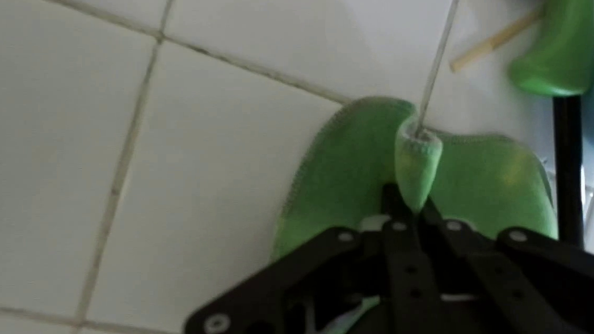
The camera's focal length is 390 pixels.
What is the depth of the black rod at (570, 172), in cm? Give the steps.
Real span ≈ 1.1 cm
Edges: (556, 173), (581, 172)
Span in pixels = √((581 - 556)² + (173 - 172)²) = 25 px
Depth = focal length · real span / span in pixels = 390 · 1.1 / 25 = 17.2 cm
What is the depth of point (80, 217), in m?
0.144
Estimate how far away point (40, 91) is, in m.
0.136
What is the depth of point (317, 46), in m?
0.160
